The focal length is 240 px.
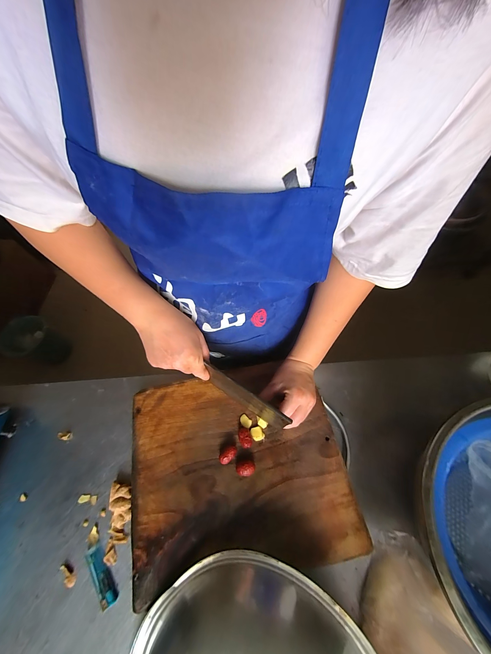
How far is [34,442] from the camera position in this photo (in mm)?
459

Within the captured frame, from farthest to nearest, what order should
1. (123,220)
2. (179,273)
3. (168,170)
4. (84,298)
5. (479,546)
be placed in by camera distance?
(84,298) > (479,546) > (179,273) > (123,220) > (168,170)

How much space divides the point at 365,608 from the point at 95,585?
39.6cm

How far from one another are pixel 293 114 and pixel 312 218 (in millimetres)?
66

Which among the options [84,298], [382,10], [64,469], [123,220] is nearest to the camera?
[382,10]

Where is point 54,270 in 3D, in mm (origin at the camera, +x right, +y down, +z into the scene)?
(-1278, -382, 1590)

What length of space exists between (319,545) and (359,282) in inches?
15.68

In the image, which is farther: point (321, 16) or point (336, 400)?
point (336, 400)

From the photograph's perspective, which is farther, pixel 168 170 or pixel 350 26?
pixel 168 170

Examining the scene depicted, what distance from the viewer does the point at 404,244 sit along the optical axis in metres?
0.274

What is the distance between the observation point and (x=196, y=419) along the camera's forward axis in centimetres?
43.8

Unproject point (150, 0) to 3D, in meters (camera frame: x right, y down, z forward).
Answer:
(-0.049, -0.168, 0.122)

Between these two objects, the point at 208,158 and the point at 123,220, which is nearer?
the point at 208,158

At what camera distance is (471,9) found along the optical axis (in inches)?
4.67

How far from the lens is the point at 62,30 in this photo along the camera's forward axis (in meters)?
0.130

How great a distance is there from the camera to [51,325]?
4.929ft

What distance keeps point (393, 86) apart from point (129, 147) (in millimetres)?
171

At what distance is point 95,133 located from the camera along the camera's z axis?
0.532 ft

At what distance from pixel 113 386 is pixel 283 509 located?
391 mm

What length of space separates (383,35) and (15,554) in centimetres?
73.6

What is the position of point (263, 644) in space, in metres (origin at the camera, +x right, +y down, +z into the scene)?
(0.020, 0.360, 0.269)

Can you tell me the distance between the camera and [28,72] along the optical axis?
147 millimetres

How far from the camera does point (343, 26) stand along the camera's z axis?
0.397 ft
